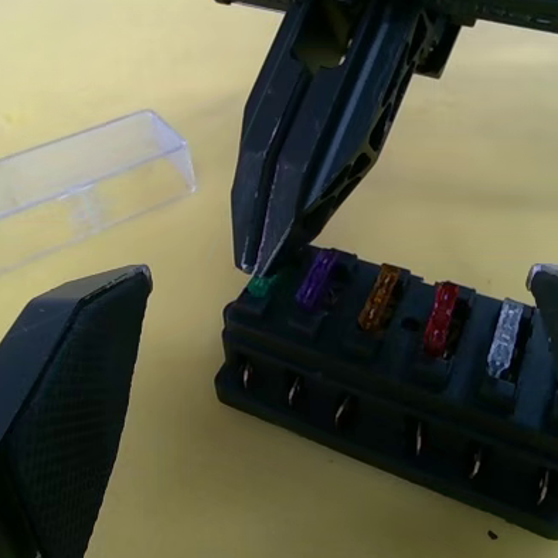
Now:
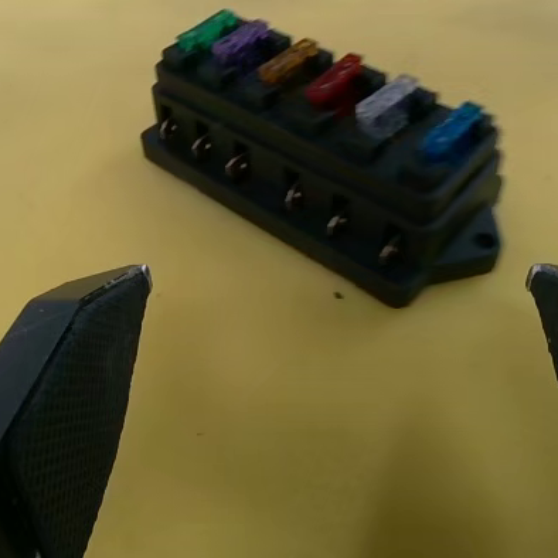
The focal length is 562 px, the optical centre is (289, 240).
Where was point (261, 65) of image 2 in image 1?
[358, 312]
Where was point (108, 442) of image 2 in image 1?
on the gripper
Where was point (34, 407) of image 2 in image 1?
on the gripper
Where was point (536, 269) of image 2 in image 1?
on the gripper
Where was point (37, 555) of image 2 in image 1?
on the gripper
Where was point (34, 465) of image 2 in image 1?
on the gripper
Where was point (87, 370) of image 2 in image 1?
on the gripper
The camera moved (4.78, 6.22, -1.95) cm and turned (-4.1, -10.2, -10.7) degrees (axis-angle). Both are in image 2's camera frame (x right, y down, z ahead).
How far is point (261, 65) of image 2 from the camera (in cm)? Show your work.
In image 1: (358, 312)
Lens distortion: small
With the camera's turn undone = (358, 312) rotated by (4.1, 10.2, 10.7) degrees = (450, 295)
Disparity in y = 295 - 65 = 230 px
Pixels from centre = 295 - 240 = 55 px
Depth = (focal length * move down - pixels from centre * move ahead) / disparity = (562 * 6.22 - 55 * (-1.95)) / 230 = (3495.64 - (-107.25)) / 230 = 3602.89 / 230 = 15.7 cm
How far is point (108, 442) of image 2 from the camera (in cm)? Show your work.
In image 1: it moves with the camera, so can't triangulate
Estimated depth ~ 8.1 cm
